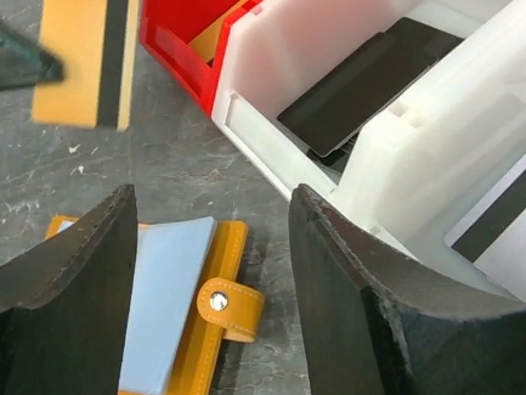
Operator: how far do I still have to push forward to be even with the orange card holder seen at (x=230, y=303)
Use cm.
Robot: 1.6 cm
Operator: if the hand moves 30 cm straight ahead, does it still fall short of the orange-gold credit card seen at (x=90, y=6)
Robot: no
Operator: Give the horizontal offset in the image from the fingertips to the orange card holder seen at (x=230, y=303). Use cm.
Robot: right 0.7 cm
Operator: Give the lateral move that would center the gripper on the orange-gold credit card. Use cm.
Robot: left 7.1 cm
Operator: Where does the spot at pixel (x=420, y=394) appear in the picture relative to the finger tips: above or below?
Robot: below
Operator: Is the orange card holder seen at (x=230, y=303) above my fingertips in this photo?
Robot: no
